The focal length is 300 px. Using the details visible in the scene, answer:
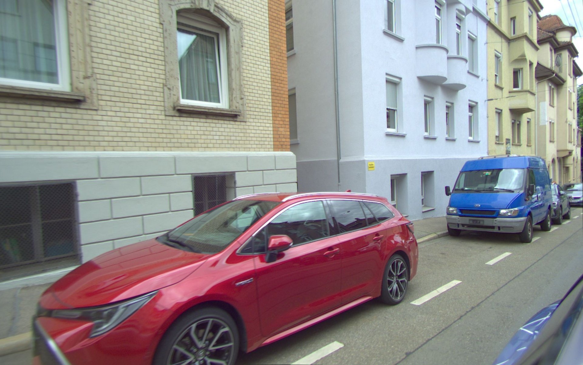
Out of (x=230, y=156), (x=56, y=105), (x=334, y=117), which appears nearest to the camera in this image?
(x=56, y=105)

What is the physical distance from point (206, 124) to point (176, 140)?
2.16 ft

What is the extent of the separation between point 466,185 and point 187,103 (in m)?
9.05

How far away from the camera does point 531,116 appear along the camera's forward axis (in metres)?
22.6

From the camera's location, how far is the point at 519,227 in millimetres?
7522

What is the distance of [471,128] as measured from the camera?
52.3ft

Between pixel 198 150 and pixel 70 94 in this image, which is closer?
pixel 70 94

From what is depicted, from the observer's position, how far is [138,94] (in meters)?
5.05

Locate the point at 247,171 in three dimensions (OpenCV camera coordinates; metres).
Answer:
(-0.84, -0.16, 6.35)

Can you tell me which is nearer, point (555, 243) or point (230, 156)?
point (230, 156)

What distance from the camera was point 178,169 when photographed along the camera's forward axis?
5.42 m

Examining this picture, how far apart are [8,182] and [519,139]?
25535 mm

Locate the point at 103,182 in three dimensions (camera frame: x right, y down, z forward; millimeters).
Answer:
(-2841, 44, 4660)

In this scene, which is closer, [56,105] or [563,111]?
[56,105]

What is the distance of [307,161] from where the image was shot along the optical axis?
36.3 feet

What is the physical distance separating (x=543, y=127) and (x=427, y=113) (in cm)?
2258

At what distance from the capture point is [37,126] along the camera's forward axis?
13.8 ft

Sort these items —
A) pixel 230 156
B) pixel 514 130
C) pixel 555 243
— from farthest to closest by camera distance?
1. pixel 514 130
2. pixel 555 243
3. pixel 230 156

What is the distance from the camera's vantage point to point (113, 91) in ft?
15.8

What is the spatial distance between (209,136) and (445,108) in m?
11.0

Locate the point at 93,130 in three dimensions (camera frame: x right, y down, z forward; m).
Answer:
(-2.98, -0.71, 4.62)

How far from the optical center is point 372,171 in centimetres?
927

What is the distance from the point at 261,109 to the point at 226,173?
1.65 m
